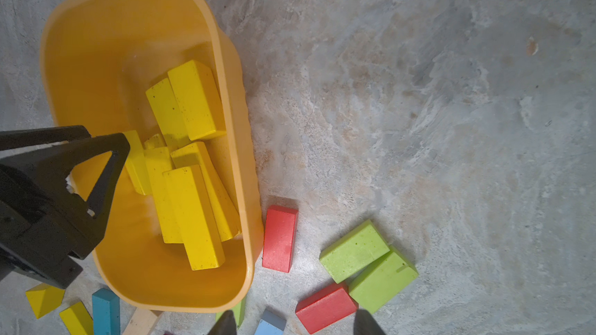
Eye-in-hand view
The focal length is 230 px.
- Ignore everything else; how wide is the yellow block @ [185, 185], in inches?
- roughly 1.3in
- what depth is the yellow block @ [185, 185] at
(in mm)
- roughly 205mm
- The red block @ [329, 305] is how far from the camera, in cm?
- roughly 23.6cm
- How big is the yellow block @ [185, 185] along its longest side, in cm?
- roughly 8.9cm
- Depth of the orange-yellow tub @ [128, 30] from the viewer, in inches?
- roughly 8.1in
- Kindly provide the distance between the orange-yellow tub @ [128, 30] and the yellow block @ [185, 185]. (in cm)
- roughly 13.9cm
